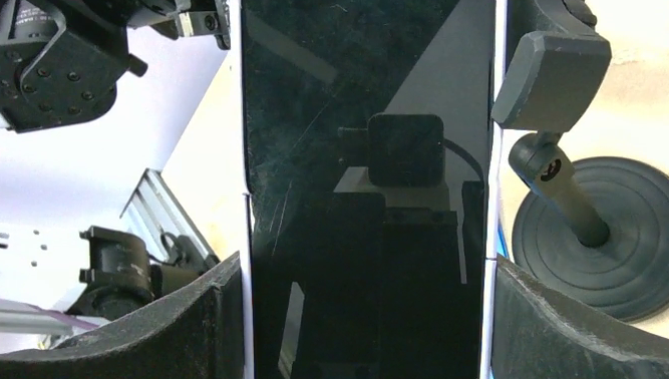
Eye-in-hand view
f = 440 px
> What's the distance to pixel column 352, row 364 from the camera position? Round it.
0.12 m
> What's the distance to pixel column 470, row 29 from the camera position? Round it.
0.11 m
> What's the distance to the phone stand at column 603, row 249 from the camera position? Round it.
0.26 m
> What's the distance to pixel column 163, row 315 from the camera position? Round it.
0.09 m
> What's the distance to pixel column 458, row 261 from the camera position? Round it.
0.12 m
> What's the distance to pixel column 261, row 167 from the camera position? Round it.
0.12 m
